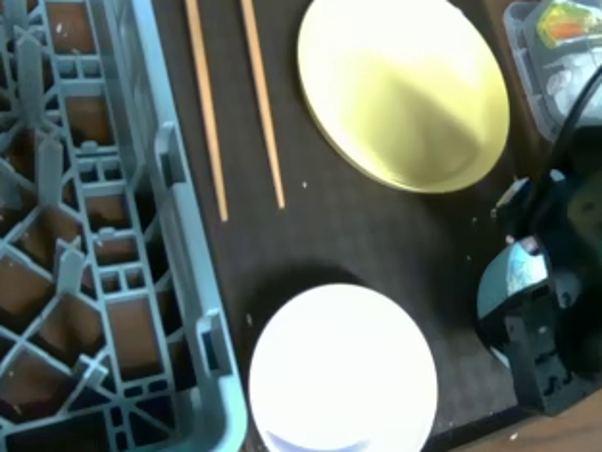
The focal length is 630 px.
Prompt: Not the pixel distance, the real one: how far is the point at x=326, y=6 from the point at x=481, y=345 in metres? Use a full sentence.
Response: Between the point at x=326, y=6 and the point at x=481, y=345, the distance is 0.278 m.

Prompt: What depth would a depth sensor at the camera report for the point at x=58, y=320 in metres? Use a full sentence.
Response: The point at x=58, y=320 has a depth from the camera of 0.353 m.

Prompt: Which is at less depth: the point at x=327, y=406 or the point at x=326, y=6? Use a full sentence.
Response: Out of the point at x=327, y=406 and the point at x=326, y=6, closest to the camera is the point at x=327, y=406.

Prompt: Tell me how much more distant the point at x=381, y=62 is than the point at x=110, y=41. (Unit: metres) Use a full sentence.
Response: The front-to-back separation from the point at x=110, y=41 back to the point at x=381, y=62 is 0.116 m.

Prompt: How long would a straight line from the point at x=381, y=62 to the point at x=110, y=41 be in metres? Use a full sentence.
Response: From the point at x=381, y=62 to the point at x=110, y=41 it is 0.210 m.

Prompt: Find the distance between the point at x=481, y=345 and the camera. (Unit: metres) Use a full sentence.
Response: The point at x=481, y=345 lies at roughly 0.449 m from the camera.

